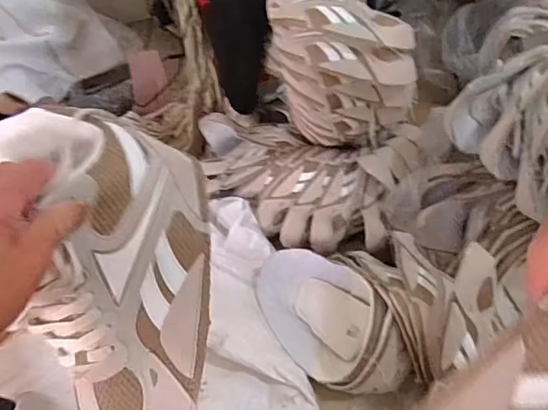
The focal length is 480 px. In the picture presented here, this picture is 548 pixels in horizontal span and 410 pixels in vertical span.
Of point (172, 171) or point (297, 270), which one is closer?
point (172, 171)

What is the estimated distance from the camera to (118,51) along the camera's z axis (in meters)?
1.35

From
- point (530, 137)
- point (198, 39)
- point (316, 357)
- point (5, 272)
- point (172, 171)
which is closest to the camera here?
point (5, 272)

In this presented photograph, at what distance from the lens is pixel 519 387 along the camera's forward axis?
215 millimetres

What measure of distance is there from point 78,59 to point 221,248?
0.78 meters

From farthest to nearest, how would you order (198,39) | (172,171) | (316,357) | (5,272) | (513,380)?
1. (198,39)
2. (316,357)
3. (172,171)
4. (5,272)
5. (513,380)

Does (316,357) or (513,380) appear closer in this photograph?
(513,380)

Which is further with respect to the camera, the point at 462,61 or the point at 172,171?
the point at 462,61

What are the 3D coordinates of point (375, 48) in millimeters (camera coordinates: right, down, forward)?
(156, -238, 722)

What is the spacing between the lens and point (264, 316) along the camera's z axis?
0.83m

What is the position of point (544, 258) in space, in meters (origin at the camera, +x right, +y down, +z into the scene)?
(0.122, 0.024, 0.207)

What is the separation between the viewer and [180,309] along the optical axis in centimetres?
35.2

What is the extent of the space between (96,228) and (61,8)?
1188 mm

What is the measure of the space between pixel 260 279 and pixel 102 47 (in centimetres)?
86.7

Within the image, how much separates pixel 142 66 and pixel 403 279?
78.0 cm

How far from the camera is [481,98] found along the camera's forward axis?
775mm

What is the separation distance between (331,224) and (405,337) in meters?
0.26

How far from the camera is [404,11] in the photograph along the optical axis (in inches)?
54.91

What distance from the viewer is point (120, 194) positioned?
1.046 ft

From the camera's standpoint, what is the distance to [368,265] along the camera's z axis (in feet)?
2.52

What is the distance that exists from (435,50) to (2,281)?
1184 millimetres

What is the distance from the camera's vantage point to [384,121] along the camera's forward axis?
83.2 cm

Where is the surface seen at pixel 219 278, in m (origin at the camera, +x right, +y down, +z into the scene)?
(-0.090, 0.125, 0.817)
